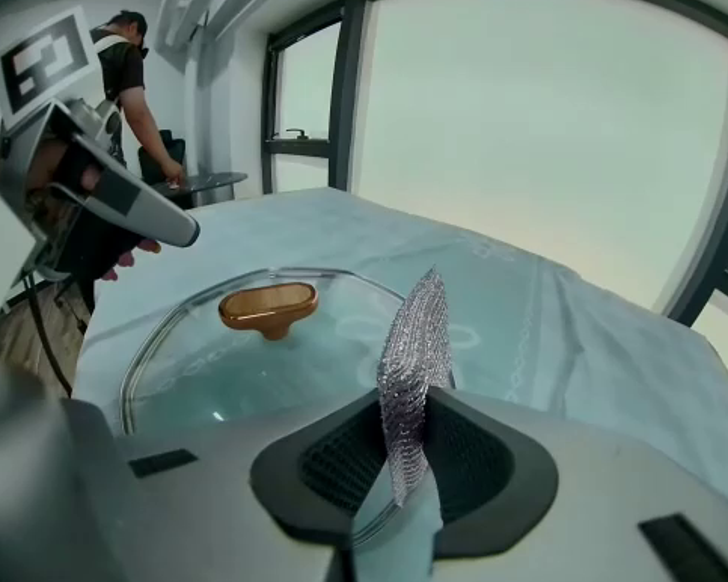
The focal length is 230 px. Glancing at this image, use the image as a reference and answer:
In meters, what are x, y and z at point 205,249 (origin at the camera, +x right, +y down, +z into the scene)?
(-0.297, -0.072, 0.390)

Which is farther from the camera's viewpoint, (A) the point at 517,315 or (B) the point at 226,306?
(A) the point at 517,315

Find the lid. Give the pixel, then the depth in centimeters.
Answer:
(211, 376), 18.7 centimeters

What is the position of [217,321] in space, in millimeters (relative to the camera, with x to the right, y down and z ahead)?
(-165, 35, 243)

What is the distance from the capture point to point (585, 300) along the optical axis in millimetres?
294

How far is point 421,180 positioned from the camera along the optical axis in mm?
944

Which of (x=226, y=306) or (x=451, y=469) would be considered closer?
(x=451, y=469)

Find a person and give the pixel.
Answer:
[131,74]

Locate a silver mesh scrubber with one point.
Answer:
[412, 353]

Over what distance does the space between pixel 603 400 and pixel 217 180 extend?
183.7 centimetres

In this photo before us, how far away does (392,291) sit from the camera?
0.990 ft

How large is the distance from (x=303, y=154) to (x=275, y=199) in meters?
0.94

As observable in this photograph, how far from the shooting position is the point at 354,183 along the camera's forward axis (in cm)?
124.4

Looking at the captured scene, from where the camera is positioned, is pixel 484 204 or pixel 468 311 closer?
pixel 468 311

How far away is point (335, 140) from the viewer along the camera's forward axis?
3.587 feet

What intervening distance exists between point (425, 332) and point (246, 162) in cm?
211.3

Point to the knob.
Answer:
(270, 305)

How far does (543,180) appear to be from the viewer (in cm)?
59.1

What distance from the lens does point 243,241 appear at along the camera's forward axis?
16.65 inches

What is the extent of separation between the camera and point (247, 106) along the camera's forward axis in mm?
1391

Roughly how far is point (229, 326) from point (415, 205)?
1027 millimetres
